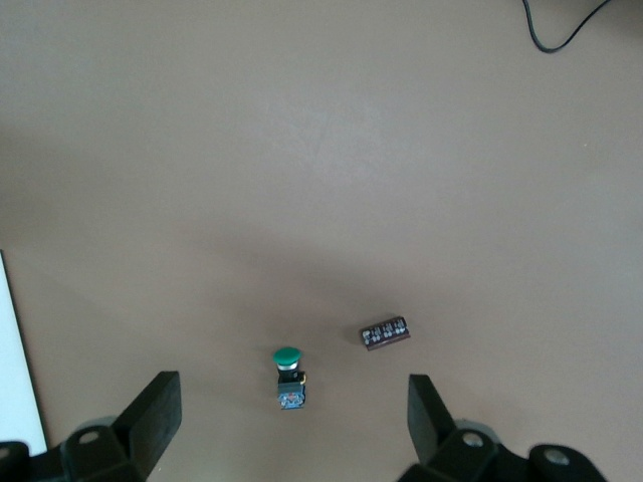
- lens-to-button @ x=287, y=378 distance: 53.3 cm
- measured depth of the point at x=151, y=32: 50.5 cm
- lens-to-point at x=541, y=372 distance: 55.0 cm
- distance between the point at x=541, y=372 and the button @ x=287, y=378: 36.0 cm
- depth to the point at x=283, y=400: 53.3 cm
